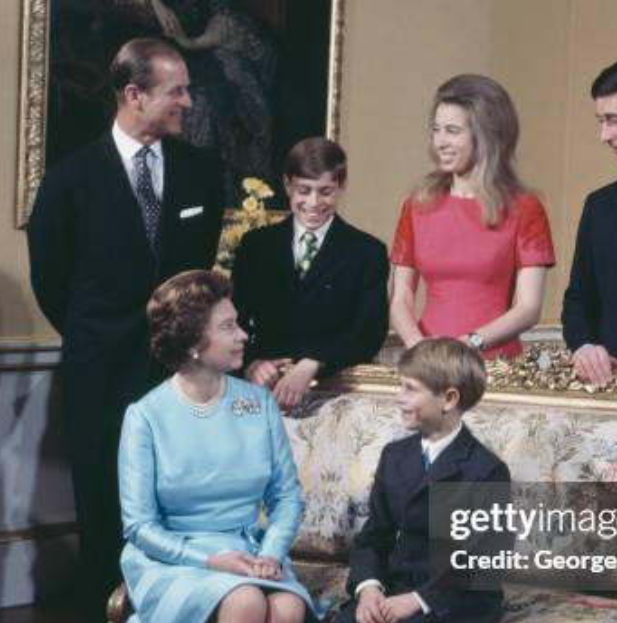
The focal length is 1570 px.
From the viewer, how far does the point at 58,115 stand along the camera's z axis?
597 cm

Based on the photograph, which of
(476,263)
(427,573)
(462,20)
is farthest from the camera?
(462,20)

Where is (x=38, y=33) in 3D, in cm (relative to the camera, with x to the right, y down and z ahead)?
(-100, -103, 589)

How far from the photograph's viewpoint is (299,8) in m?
6.85

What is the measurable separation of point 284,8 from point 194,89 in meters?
0.63

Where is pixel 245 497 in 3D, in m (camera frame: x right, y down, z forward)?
(-0.16, 0.48, 4.08)

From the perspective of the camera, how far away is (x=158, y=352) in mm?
4048

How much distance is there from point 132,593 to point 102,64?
2709mm

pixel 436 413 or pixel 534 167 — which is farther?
pixel 534 167

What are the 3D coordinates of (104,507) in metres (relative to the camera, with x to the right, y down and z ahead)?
(-0.61, 0.58, 4.68)

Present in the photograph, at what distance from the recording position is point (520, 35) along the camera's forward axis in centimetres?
770

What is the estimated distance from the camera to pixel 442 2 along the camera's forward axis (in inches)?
293

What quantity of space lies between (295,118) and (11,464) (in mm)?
1973

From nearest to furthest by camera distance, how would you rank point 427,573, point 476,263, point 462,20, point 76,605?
point 427,573 < point 476,263 < point 76,605 < point 462,20

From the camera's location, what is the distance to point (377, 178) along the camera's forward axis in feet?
23.7

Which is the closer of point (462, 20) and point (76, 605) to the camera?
point (76, 605)

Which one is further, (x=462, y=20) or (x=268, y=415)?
(x=462, y=20)

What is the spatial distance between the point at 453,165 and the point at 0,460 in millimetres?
2340

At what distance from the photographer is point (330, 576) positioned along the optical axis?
4.36 meters

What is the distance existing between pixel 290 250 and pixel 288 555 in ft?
3.07

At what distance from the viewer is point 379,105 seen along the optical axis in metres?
7.21

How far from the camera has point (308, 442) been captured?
461cm

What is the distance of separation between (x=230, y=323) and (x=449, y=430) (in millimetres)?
617
